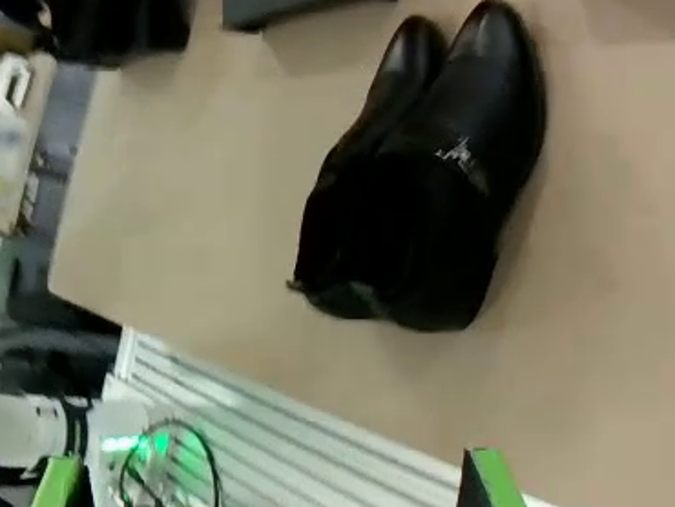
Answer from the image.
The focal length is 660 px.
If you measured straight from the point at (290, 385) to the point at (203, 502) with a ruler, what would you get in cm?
roughly 38.9 cm
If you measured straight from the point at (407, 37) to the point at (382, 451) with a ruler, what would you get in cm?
roughly 42.9 cm
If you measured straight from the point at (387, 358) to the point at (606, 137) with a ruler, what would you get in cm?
roughly 25.1 cm
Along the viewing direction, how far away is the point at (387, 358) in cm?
roughly 55.0 cm
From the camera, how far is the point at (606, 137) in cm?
roughly 44.7 cm
